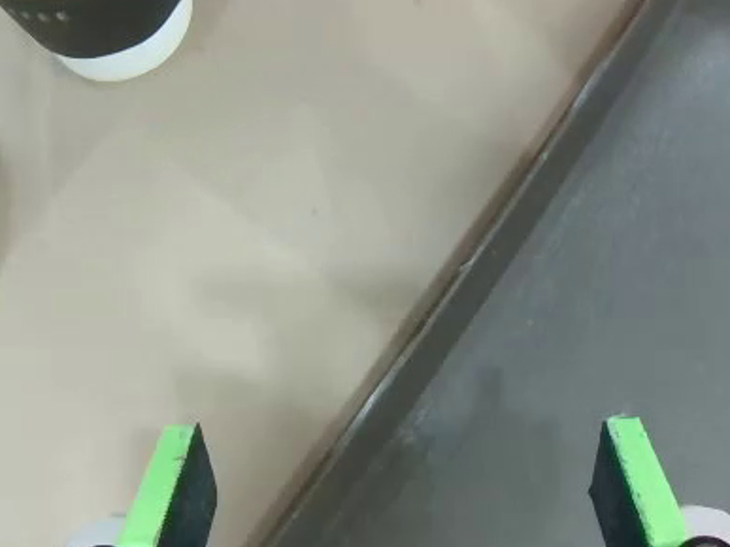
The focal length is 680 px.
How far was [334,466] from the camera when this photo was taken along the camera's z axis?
231 mm

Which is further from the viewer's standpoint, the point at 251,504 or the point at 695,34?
the point at 695,34

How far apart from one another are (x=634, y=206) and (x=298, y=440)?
16.1cm

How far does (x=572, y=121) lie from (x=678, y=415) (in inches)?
5.03

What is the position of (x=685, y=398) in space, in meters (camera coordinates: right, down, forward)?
(0.131, 0.053, 0.258)

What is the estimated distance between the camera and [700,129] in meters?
0.269

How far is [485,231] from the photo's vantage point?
0.820 ft

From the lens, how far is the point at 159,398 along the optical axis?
0.787 feet

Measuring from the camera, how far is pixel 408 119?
0.258 meters

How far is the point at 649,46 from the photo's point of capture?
0.872 feet

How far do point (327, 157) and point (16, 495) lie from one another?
0.583 feet

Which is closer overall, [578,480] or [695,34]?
[578,480]

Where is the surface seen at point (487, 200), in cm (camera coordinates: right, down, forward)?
(4.7, -2.8, 25.8)

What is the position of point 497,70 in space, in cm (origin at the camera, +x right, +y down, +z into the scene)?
(5.3, -8.2, 26.3)

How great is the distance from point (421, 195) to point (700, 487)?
170mm

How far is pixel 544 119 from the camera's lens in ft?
0.865

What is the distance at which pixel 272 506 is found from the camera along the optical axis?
24.1cm

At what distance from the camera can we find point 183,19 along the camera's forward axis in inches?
9.54

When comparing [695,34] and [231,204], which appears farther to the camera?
[695,34]

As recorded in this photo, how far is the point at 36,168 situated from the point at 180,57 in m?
0.071

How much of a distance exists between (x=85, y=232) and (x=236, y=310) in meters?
0.065
